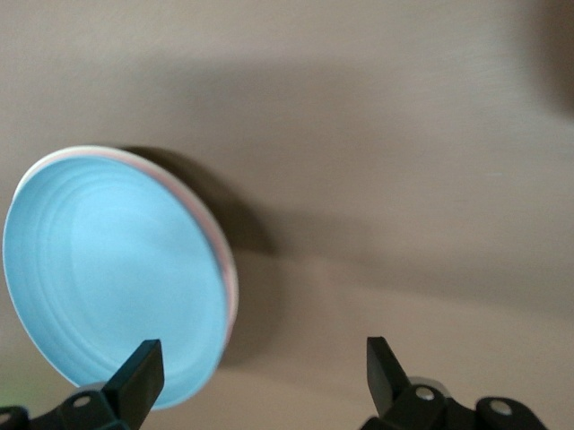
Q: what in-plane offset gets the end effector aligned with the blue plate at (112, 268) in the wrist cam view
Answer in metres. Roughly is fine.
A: left 0.14 meters, up 0.00 meters
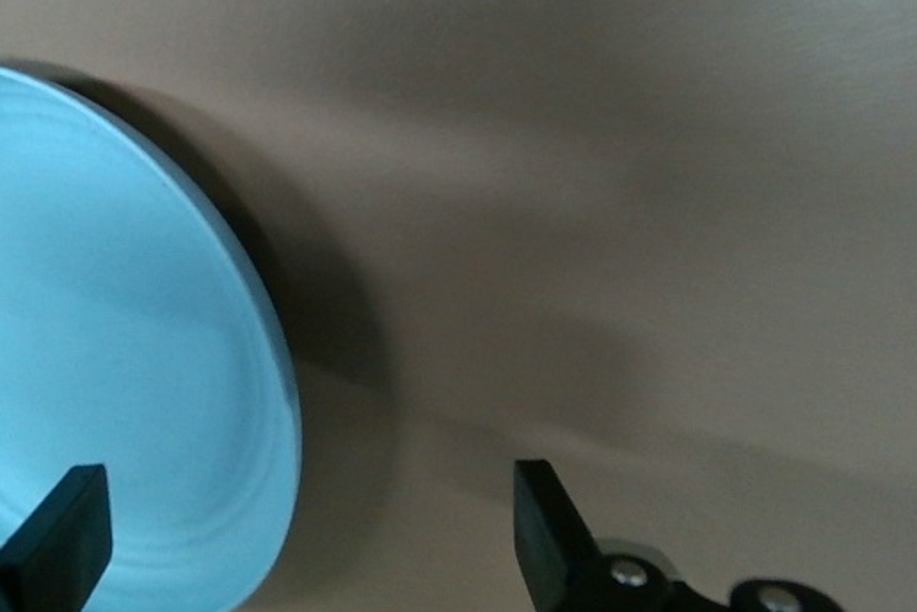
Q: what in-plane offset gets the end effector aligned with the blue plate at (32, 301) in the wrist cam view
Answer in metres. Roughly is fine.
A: left 0.10 meters, up 0.02 meters
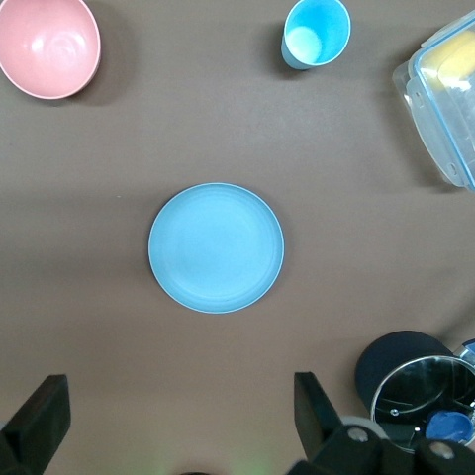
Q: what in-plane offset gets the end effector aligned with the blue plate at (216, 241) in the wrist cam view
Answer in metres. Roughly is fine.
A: right 0.03 meters, up 0.01 meters
